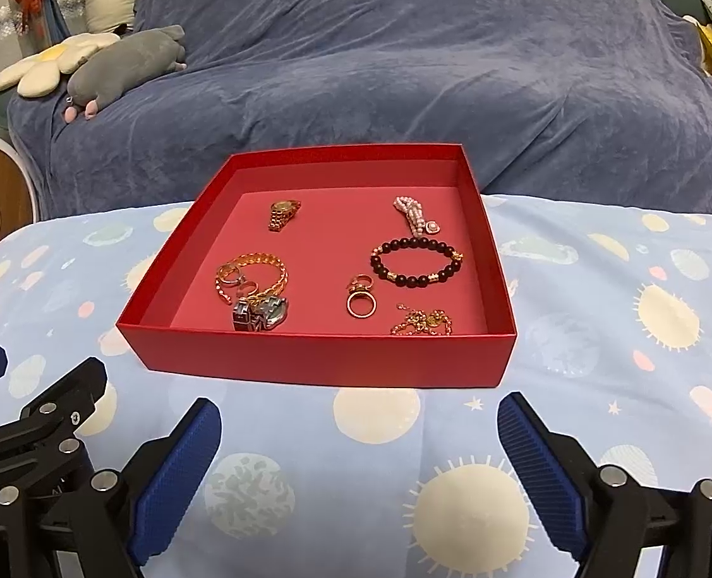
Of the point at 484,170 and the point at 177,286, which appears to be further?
the point at 484,170

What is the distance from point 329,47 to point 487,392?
107.0 centimetres

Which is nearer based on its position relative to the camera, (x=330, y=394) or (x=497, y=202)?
(x=330, y=394)

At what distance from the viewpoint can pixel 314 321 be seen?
271mm

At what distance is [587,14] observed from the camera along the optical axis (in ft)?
2.777

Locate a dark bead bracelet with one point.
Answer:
(416, 262)

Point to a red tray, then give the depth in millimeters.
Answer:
[318,363], 215 millimeters

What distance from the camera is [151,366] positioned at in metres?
0.241

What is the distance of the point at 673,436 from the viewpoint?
0.563ft

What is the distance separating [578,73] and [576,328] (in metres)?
0.868

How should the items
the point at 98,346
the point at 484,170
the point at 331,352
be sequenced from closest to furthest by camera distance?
the point at 331,352
the point at 98,346
the point at 484,170

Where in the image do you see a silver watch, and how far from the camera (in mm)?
(261, 314), 263 mm

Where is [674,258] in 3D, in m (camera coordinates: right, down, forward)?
(0.315, -0.031, 0.289)

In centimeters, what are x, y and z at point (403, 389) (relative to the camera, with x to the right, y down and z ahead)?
(2.8, 6.0, 22.7)

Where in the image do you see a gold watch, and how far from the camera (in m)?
(282, 213), 0.351 m

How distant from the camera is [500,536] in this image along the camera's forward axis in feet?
0.514

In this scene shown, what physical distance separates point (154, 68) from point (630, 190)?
1.378 m

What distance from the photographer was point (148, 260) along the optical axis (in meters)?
0.340

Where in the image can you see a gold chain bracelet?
(252, 281)

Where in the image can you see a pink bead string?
(416,215)

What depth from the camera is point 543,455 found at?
2.99 inches

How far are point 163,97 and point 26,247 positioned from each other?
1.990 feet

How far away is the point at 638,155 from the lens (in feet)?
2.217
